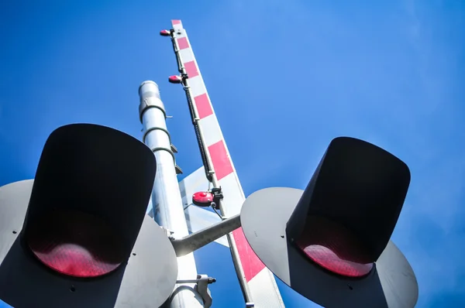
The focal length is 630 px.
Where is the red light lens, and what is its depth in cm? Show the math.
Location: (75, 244)
Edge pixels: (27, 231), (124, 257)
Span in pixels = √((124 − 27)² + (257 − 231)²) = 100 px
Real span ≈ 29.6 cm
Distance from the camera = focal length × real span ÷ span in pixels = 630 × 29.6 ÷ 100 = 186.5 cm
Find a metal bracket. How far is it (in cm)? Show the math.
Location: (204, 236)
Edge pixels: (174, 249), (239, 220)
Span in pixels = √((239 − 174)² + (249 − 220)²) = 71 px
Real span ≈ 24.8 cm
Distance from the camera = focal length × real span ÷ span in pixels = 630 × 24.8 ÷ 71 = 220.1 cm
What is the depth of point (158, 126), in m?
3.045
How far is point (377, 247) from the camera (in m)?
2.114
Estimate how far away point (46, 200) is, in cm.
186.0
